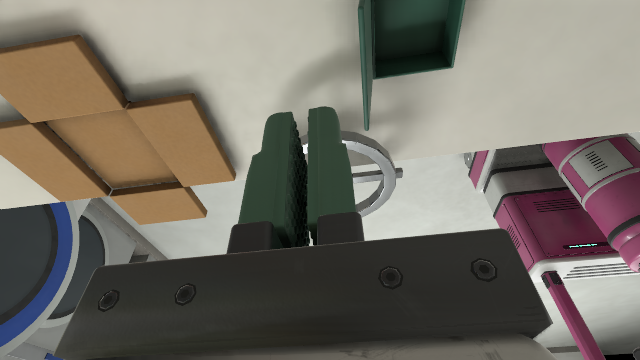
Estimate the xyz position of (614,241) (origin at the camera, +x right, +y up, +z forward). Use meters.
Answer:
(0.866, -0.181, 0.908)

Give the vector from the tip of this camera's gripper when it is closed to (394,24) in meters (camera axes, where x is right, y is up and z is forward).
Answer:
(0.078, 0.139, 0.175)

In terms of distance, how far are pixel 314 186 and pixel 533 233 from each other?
1.31 m

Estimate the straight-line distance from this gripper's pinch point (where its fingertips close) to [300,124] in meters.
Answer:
0.27

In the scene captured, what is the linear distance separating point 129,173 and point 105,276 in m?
0.45

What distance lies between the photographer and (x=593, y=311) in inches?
140.34

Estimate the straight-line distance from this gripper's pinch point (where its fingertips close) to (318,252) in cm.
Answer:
7.0

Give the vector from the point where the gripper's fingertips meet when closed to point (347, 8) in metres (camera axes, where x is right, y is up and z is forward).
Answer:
(0.031, 0.150, 0.165)

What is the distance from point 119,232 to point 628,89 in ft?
7.67

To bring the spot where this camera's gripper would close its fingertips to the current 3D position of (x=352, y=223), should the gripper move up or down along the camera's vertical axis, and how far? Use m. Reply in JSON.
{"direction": "down", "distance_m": 0.025}

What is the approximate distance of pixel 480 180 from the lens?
1.42 meters

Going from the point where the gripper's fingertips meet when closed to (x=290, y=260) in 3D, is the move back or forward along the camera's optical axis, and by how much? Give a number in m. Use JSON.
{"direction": "back", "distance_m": 0.063}

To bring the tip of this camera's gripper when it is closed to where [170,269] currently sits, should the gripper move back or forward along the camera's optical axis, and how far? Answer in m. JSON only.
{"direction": "back", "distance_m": 0.060}

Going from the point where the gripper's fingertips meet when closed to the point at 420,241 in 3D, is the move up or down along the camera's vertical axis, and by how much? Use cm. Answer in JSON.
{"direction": "down", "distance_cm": 2.7}

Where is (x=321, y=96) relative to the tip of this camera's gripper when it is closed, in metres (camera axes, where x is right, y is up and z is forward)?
(0.006, 0.085, 0.237)

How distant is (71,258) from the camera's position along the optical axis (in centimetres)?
112.8

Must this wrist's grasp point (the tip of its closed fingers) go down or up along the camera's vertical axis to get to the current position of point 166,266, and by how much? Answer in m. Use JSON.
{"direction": "down", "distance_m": 0.034}

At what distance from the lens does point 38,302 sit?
0.99 m

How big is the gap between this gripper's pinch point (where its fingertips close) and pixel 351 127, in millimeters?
282

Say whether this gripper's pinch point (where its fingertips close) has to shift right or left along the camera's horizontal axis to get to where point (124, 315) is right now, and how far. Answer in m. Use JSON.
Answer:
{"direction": "left", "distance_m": 0.036}
